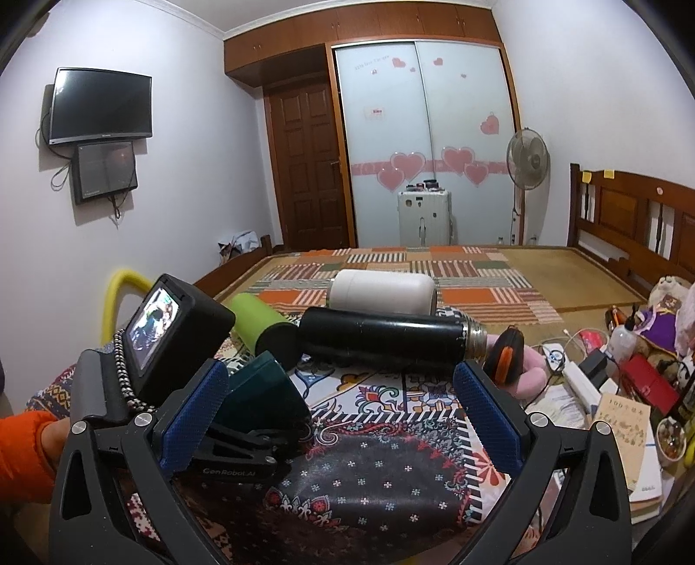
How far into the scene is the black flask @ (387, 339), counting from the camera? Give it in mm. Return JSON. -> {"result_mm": 263}
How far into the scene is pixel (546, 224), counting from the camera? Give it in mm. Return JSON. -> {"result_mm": 1498}
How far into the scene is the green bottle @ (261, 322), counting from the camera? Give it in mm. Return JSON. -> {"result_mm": 303}
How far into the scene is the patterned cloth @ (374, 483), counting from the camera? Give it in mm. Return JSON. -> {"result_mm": 162}
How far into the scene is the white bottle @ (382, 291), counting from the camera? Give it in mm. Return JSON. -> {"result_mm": 323}
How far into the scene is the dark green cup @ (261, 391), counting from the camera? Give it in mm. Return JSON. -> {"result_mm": 190}
